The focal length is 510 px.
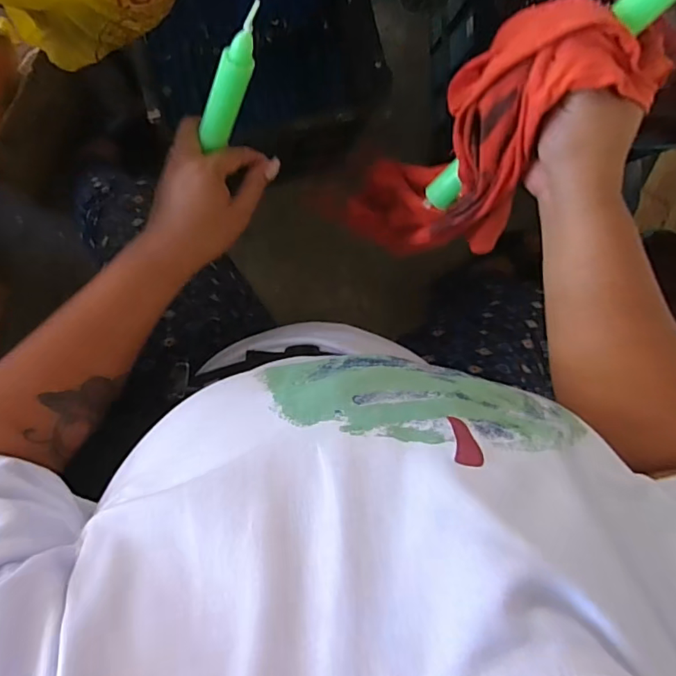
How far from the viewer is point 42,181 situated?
95.0cm

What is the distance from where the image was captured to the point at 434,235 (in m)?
0.432

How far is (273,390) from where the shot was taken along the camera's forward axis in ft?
0.823

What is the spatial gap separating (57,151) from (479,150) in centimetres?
92.0

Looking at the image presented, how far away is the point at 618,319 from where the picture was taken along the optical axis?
35.0 centimetres

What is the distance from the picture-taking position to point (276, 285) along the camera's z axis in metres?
1.032

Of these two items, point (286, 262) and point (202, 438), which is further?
point (286, 262)

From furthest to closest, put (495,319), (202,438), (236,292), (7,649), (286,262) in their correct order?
(286,262) > (495,319) > (236,292) > (202,438) > (7,649)

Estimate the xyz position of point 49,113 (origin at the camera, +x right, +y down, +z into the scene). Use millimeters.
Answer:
(-556, -432, 882)

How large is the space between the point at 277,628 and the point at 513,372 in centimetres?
46.1

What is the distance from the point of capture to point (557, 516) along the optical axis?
0.655 feet

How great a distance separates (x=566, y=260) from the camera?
0.358m

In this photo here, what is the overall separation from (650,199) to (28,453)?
3.849ft

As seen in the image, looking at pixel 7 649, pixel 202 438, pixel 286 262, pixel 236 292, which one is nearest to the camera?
pixel 7 649

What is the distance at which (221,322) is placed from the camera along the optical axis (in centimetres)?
49.1

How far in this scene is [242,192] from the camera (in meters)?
0.392

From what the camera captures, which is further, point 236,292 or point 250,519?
point 236,292

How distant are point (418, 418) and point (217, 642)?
0.377ft

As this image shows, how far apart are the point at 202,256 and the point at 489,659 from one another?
0.304 meters

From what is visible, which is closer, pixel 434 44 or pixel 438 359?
pixel 438 359

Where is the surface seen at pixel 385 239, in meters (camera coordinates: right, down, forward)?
(0.042, -0.094, 0.475)

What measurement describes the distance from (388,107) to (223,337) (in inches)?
36.58

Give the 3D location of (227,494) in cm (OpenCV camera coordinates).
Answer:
(-4.4, 6.0, 19.8)
